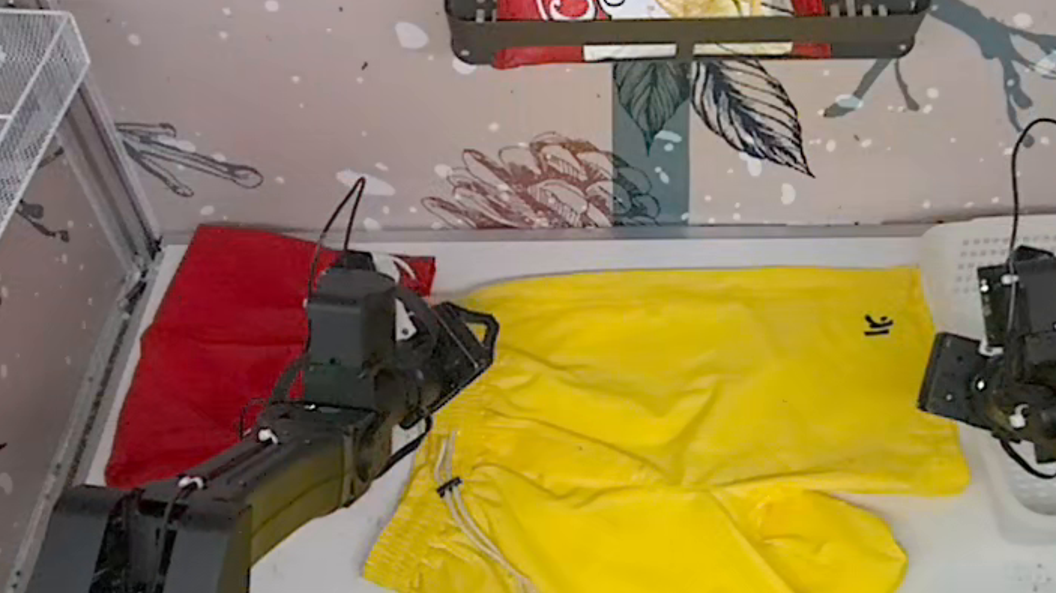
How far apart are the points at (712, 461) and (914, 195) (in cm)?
45.9
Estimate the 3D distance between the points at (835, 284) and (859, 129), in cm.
17.6
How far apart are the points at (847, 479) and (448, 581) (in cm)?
36.8
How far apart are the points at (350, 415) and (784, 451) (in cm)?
45.4
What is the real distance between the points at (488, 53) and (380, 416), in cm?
35.5
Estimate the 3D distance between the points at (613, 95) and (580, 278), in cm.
20.4
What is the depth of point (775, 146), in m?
1.23
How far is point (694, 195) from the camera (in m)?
1.26
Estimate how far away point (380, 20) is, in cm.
109.9
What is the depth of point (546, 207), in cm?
127.2
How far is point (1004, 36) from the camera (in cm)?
112.0
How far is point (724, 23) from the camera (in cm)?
91.3
